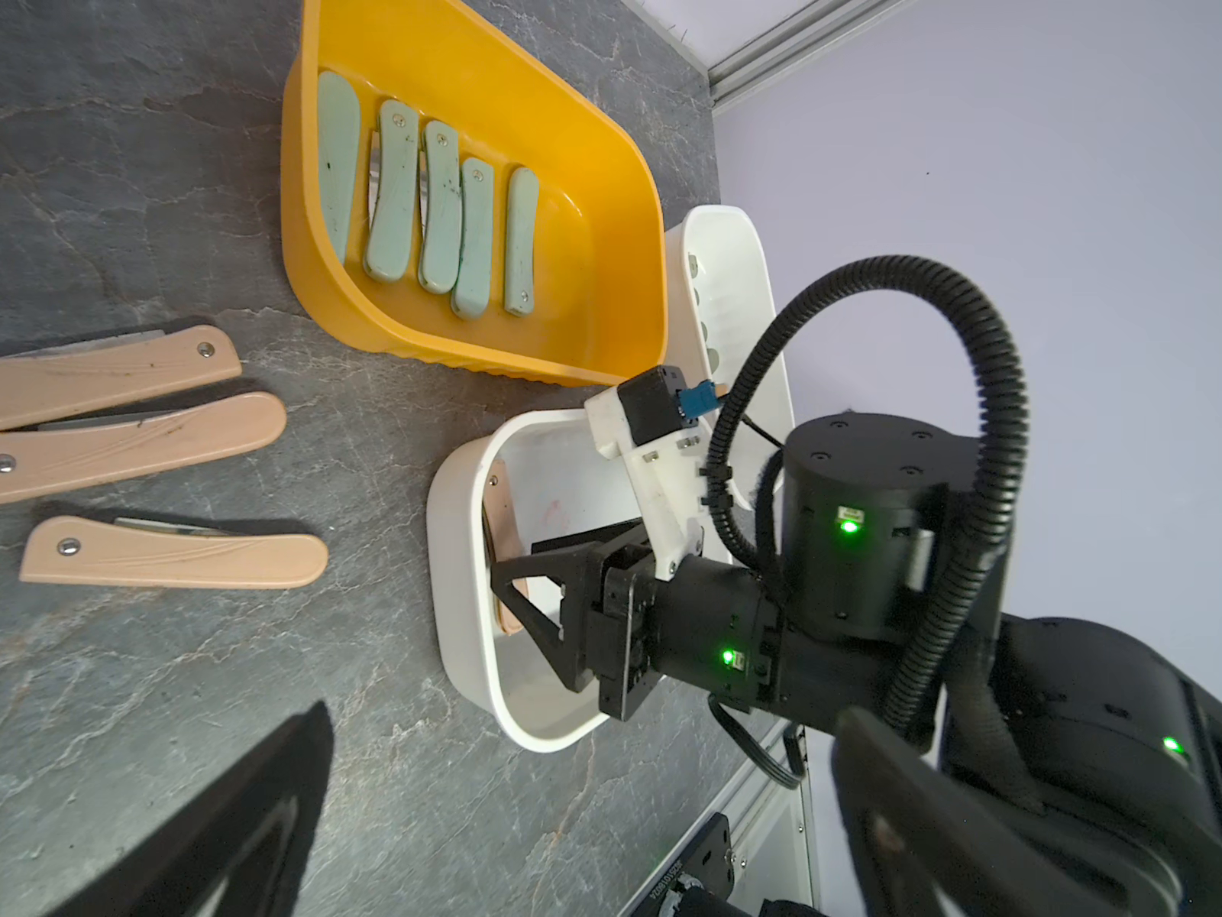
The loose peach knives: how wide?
Approx. 21mm
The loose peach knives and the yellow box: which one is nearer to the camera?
The loose peach knives
